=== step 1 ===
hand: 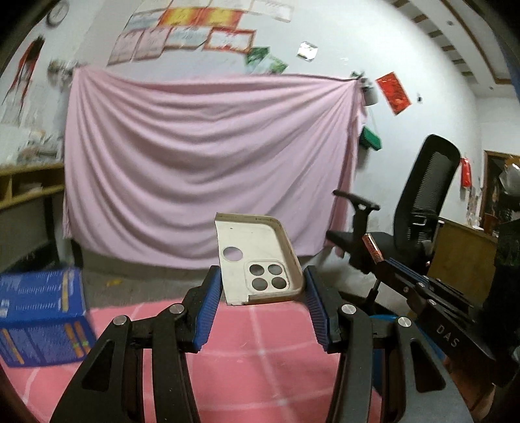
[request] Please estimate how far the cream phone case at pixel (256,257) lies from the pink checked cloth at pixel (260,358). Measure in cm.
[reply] ~19.4 cm
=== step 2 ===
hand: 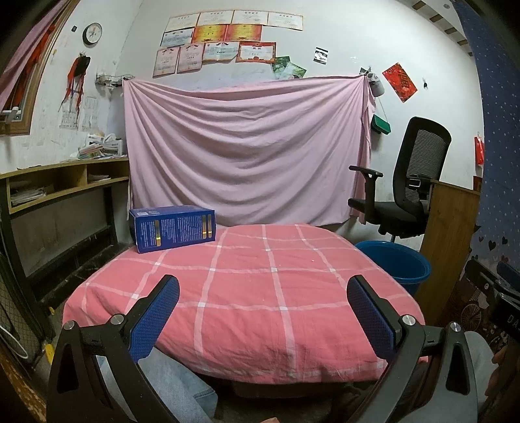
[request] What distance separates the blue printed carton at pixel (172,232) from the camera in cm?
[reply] ~38.1 cm
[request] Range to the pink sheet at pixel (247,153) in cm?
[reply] ~120.6 cm
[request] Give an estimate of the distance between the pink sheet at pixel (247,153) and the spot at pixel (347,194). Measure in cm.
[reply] ~75.0 cm
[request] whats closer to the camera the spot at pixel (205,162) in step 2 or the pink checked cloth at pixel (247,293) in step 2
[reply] The pink checked cloth at pixel (247,293) in step 2
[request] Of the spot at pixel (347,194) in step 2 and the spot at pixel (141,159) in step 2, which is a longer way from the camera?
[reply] The spot at pixel (347,194) in step 2
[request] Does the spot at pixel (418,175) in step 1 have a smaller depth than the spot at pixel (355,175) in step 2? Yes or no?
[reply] Yes
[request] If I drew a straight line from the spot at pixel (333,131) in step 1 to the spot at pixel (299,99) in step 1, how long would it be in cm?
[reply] ~27.5 cm
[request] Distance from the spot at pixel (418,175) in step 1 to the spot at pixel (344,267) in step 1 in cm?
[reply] ~93.9 cm
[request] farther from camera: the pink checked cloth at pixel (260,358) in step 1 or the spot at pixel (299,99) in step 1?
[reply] The spot at pixel (299,99) in step 1
